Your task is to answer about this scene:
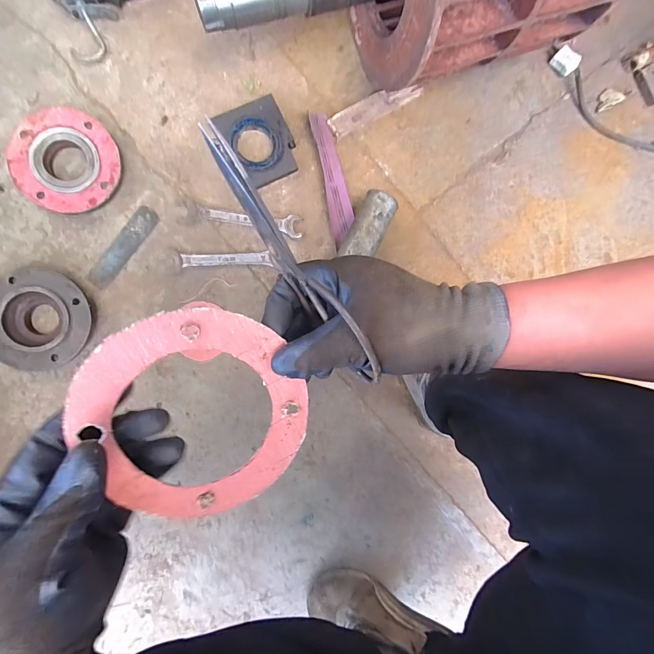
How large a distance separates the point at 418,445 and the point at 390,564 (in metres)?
0.23

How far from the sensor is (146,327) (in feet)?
0.70

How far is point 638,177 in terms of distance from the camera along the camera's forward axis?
71.0 cm

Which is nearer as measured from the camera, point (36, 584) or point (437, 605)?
point (36, 584)

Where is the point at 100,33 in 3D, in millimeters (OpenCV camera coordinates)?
(-365, -473, 557)

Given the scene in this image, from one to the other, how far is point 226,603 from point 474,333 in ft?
2.19

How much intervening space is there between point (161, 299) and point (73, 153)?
27.3cm

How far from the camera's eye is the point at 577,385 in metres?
0.28

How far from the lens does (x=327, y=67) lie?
61.9cm

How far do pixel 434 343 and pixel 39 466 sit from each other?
0.831 ft

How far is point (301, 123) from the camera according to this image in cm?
61.2

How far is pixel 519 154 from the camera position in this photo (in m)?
0.67

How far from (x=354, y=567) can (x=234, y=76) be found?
0.89 meters

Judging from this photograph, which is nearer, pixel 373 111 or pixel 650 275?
pixel 650 275

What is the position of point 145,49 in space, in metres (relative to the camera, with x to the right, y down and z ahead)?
(-0.301, -0.459, 0.574)

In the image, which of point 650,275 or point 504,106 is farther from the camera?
point 504,106

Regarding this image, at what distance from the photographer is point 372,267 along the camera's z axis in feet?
0.77

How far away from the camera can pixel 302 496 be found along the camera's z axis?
62.4 cm

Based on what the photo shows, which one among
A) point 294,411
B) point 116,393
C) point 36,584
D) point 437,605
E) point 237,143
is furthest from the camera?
point 437,605

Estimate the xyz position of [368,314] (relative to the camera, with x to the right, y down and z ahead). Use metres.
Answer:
(0.026, -0.008, 0.222)

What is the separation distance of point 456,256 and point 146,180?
0.56 meters

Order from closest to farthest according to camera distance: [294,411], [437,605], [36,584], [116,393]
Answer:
[36,584]
[116,393]
[294,411]
[437,605]

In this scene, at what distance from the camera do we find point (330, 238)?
62.0 centimetres
